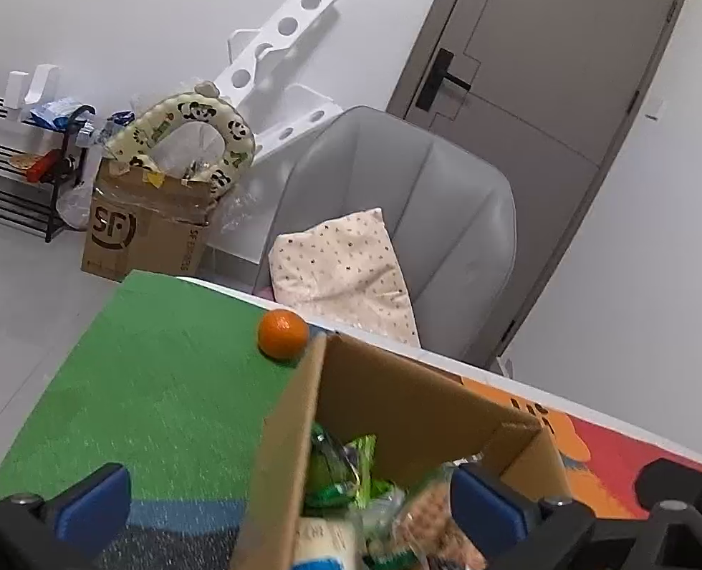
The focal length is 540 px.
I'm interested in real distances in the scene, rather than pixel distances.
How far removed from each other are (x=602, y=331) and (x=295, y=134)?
118.9 centimetres

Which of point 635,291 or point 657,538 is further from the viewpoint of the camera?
point 635,291

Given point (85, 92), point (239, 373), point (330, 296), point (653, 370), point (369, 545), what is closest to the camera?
point (369, 545)

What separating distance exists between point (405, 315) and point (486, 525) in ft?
2.942

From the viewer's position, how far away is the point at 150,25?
159.9 cm

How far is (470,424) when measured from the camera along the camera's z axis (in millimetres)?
303

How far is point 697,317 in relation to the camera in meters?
1.214

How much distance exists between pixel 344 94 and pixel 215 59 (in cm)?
45.7

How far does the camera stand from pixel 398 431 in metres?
0.306

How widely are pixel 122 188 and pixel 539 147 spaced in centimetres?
143.7

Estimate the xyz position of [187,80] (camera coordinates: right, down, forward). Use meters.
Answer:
(-0.544, -0.720, 1.694)

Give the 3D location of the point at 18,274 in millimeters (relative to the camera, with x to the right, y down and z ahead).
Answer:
(-1072, -58, 1496)

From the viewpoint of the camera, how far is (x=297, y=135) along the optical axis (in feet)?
5.626

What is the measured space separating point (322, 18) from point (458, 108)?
1.810 feet

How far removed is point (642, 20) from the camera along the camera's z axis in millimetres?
1620

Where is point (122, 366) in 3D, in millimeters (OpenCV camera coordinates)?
(-156, 54, 338)

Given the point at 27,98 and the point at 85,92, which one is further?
the point at 85,92

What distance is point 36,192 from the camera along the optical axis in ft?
5.660

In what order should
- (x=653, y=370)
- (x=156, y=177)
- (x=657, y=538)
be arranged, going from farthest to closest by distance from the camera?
(x=156, y=177) → (x=653, y=370) → (x=657, y=538)

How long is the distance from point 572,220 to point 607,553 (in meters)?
2.068

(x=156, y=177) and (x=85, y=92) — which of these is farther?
(x=85, y=92)

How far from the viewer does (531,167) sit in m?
1.876

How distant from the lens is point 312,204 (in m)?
0.983
